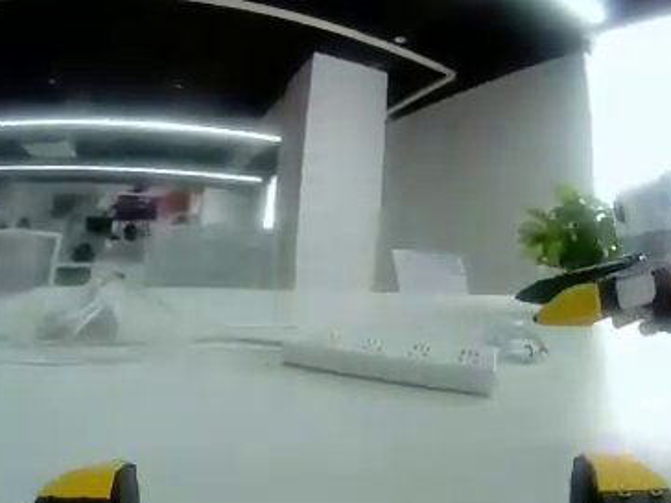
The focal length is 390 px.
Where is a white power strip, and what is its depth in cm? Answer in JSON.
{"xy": [452, 367], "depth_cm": 32.6}
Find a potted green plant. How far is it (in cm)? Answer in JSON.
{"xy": [568, 236], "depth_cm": 94.6}
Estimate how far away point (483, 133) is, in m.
2.679
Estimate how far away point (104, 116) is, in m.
3.469
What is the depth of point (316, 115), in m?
3.001
